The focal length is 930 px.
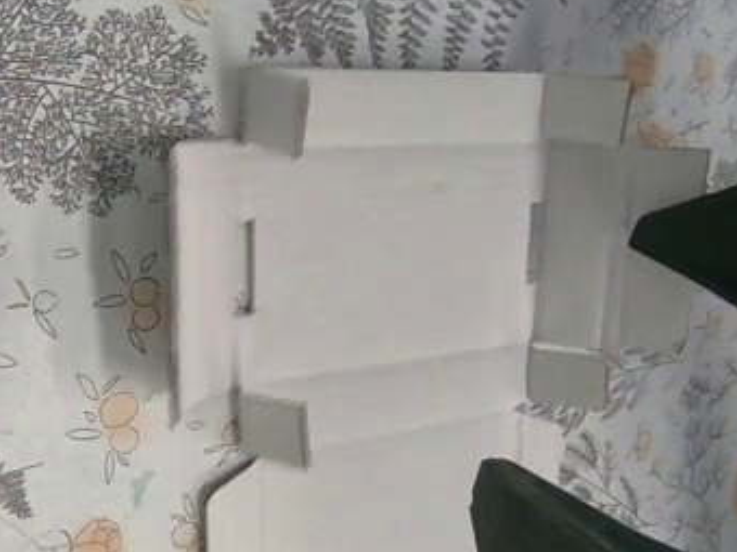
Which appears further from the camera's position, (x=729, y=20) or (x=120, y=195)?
(x=729, y=20)

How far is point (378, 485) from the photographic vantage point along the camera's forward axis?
34.5cm

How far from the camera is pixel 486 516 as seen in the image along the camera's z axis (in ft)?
0.476

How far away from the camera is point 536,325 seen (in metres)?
0.380

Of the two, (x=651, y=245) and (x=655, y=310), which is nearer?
(x=651, y=245)

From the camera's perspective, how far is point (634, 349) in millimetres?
374

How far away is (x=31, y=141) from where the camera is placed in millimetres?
248

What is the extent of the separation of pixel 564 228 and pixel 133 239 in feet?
0.565

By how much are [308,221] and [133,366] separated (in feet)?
0.245

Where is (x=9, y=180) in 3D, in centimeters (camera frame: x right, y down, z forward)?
(-9.8, -2.6, 24.5)

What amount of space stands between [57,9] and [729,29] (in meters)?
0.309

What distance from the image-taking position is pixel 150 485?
284 millimetres

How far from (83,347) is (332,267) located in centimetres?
9.0

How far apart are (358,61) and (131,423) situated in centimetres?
13.9

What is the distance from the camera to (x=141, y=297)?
27.5cm

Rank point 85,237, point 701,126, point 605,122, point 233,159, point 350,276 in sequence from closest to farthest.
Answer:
point 85,237 → point 233,159 → point 350,276 → point 605,122 → point 701,126

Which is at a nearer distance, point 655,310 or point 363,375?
point 363,375

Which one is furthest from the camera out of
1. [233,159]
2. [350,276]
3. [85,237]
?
[350,276]

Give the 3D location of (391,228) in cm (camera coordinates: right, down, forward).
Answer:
(0.6, -1.6, 32.8)

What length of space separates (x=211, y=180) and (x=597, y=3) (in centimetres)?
18.7

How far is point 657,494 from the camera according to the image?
1.515 ft

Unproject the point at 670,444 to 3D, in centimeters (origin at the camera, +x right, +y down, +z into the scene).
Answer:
(14.1, 8.1, 46.2)

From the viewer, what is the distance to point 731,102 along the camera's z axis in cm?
45.3
